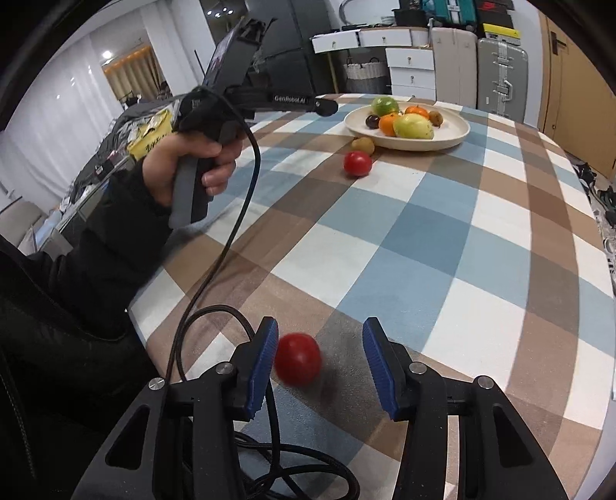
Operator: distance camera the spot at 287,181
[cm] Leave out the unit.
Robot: 28.5
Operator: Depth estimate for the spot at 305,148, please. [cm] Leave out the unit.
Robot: 33.8
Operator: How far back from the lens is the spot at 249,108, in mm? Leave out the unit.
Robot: 162
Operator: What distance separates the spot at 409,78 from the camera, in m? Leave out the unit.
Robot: 1.248
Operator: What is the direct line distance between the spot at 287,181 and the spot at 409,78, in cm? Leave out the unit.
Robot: 175.7
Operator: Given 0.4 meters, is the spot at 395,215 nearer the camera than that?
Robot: yep
